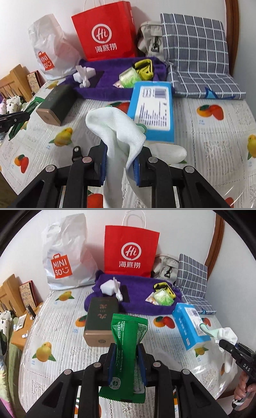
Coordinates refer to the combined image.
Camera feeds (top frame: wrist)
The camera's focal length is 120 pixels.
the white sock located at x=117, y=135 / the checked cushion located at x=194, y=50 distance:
40.3 cm.
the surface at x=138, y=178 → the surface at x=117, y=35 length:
47.0 cm.
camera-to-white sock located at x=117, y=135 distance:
9.0 cm.
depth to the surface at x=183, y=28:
31.6 cm.
